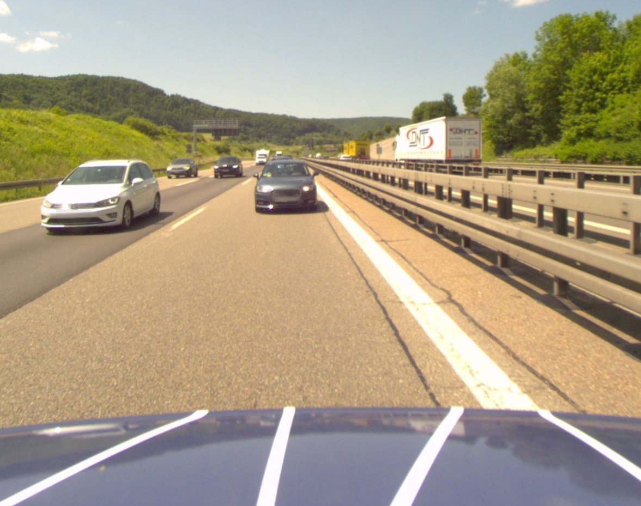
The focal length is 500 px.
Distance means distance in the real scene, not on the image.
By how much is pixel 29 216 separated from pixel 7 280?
935 centimetres

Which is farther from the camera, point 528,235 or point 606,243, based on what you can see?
point 528,235

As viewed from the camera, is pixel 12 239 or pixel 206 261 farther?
pixel 12 239

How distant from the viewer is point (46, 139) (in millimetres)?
34962

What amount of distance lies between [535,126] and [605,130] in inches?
469

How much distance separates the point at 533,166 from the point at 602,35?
1386 cm

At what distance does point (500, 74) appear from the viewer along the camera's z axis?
163 ft

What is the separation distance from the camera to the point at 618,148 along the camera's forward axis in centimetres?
3497

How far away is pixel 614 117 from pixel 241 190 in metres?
28.9

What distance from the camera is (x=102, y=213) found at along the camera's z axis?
1020 cm

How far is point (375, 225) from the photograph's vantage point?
11.6 m

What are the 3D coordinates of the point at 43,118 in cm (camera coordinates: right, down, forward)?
(-2397, -1150, 3995)

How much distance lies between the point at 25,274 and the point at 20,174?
2300cm

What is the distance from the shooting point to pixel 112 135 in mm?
53302

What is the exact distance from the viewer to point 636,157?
33.3m

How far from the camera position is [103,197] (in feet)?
33.9

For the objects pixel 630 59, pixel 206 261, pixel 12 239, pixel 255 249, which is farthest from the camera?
pixel 630 59

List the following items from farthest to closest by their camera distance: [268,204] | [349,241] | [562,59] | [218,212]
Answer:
[562,59] → [218,212] → [268,204] → [349,241]

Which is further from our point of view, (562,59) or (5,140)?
(562,59)

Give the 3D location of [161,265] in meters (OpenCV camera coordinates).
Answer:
(-2.52, 0.17, 7.75)

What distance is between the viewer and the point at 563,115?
149ft

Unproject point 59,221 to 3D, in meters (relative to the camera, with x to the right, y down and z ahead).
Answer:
(-5.23, -0.63, 9.64)

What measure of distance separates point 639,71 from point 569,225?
3966cm
